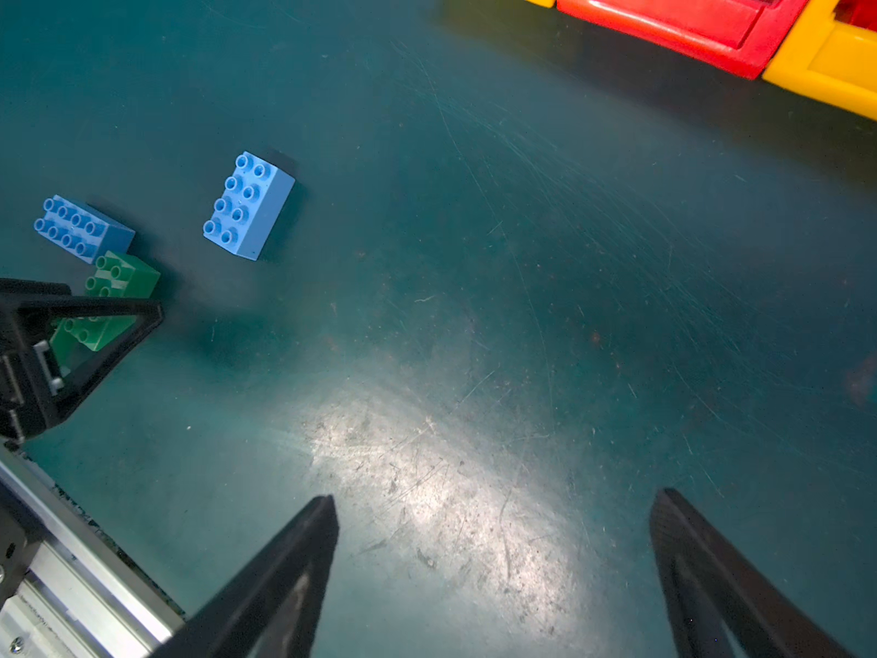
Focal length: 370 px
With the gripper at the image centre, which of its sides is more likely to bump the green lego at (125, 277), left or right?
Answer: left
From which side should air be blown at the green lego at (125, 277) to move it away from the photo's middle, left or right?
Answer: right
